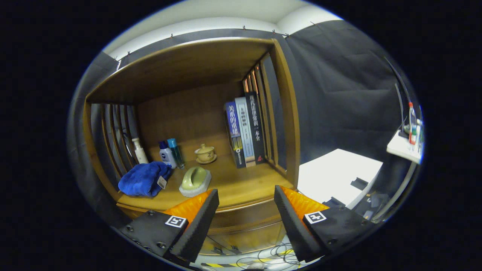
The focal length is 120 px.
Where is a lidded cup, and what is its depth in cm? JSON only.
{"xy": [205, 153], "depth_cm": 47.8}
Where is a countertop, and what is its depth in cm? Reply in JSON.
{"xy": [241, 180], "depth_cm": 33.9}
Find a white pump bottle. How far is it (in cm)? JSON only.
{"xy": [140, 150], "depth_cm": 39.5}
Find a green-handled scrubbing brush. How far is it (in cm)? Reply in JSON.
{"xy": [195, 180], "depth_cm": 30.2}
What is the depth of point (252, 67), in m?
0.367
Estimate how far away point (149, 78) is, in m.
0.241
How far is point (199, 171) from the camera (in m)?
0.348
